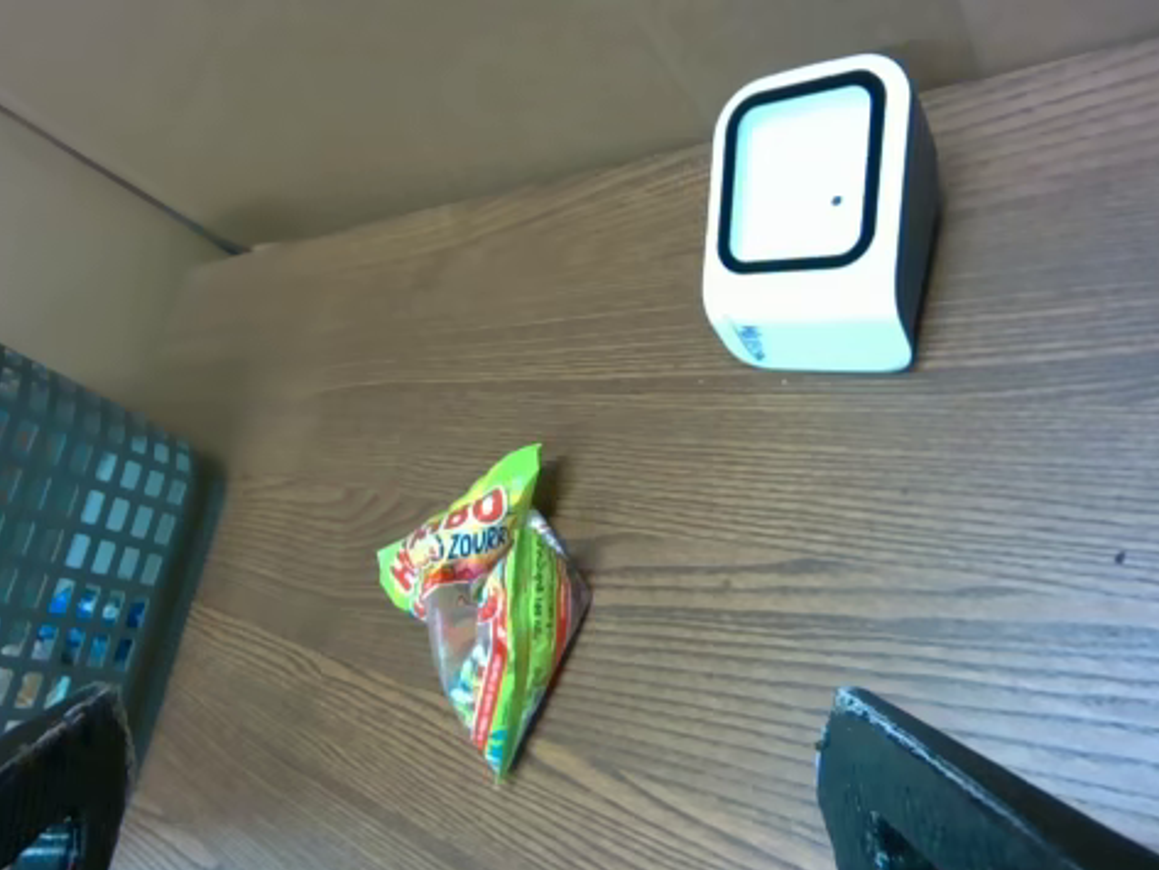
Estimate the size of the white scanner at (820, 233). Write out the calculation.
Real size ≈ 13.7 cm
Edge pixels: (815, 368), (828, 62)
Apparent size = √((828 - 815)² + (368 - 62)²) = 306 px
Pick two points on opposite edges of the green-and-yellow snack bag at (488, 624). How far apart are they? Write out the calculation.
Real size ≈ 9.0 cm
Edge pixels: (434, 655), (577, 574)
Apparent size = √((577 - 434)² + (655 - 574)²) = 164 px
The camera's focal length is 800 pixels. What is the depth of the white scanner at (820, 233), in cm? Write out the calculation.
Distance = focal length · real size / apparent size = 800 · 13.7 / 306 = 35.8 cm
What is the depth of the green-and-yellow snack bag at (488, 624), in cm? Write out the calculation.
Distance = focal length · real size / apparent size = 800 · 9.0 / 164 = 43.9 cm
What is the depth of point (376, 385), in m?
0.649
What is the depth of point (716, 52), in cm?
43.6
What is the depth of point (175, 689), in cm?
68.6
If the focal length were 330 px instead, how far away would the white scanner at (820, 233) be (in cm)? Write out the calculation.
Distance = focal length · real size / apparent size = 330 · 13.7 / 306 = 14.8 cm
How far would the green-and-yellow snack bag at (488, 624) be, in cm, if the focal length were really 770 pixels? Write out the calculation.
Distance = focal length · real size / apparent size = 770 · 9.0 / 164 = 42.3 cm
